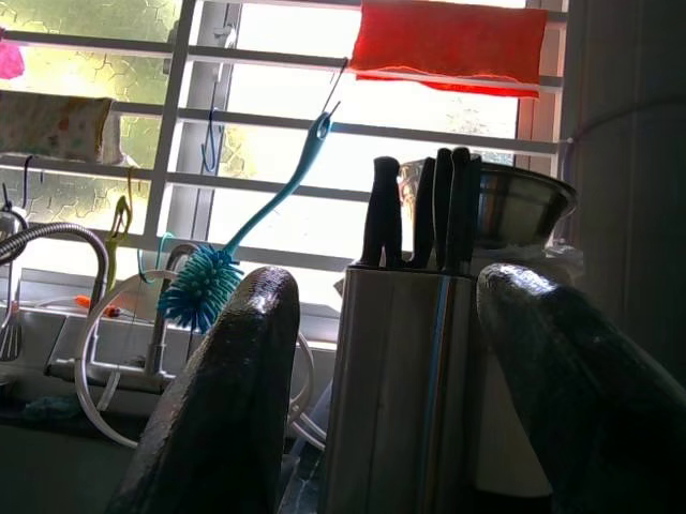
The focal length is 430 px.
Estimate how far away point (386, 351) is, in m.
0.333
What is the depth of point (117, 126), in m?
0.685
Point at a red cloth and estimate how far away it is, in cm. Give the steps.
Location: (450, 44)
Edge pixels: (357, 37), (541, 54)
Size in the image = √((541 - 357)² + (54 - 37)²) = 185 px
Physical size ≈ 28.8 cm
Distance = focal length × physical size / size in the image = 430 × 28.8 / 185 = 66.9 cm
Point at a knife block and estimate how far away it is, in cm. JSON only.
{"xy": [396, 375], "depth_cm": 32.5}
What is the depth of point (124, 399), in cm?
56.7
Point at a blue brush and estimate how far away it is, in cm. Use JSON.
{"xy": [205, 290], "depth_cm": 43.5}
